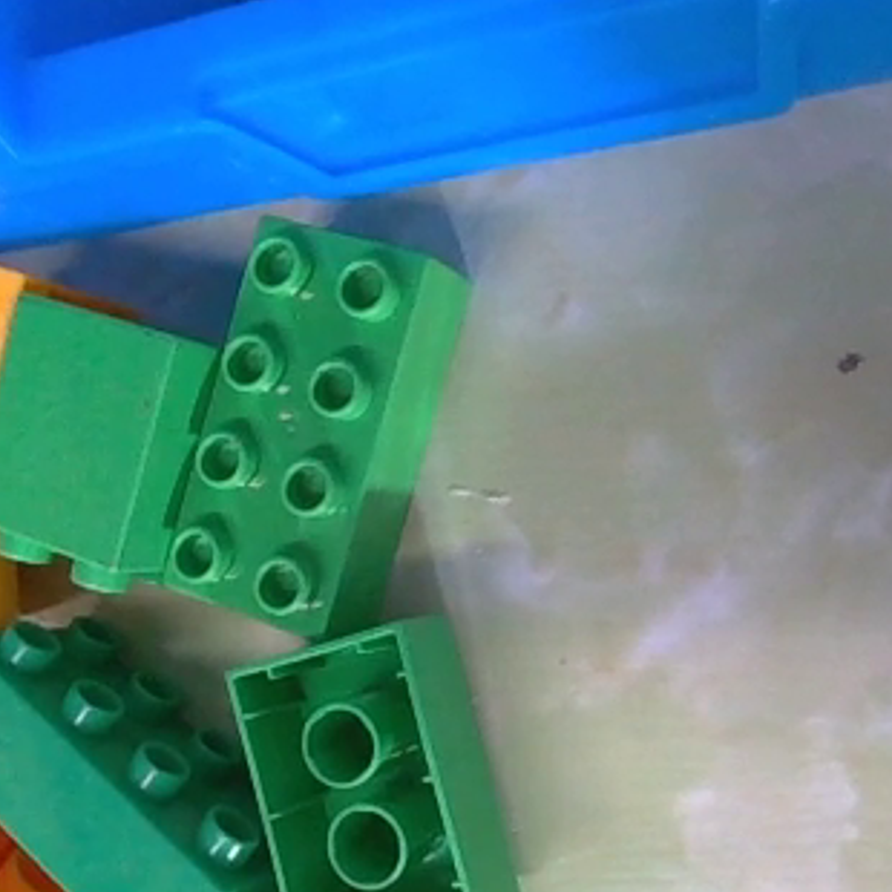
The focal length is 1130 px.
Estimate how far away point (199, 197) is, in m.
0.17
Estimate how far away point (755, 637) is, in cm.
17.7
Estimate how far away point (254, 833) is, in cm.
17.7
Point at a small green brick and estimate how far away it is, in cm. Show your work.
Position in the image: (303, 470)
Edge pixels: (259, 618), (367, 241)
Span in the image = √((367 − 259)² + (618 − 241)²) = 392 px
Real span ≈ 6.1 cm
Depth = focal length × real span / span in the image = 1130 × 6.1 / 392 = 17.6 cm
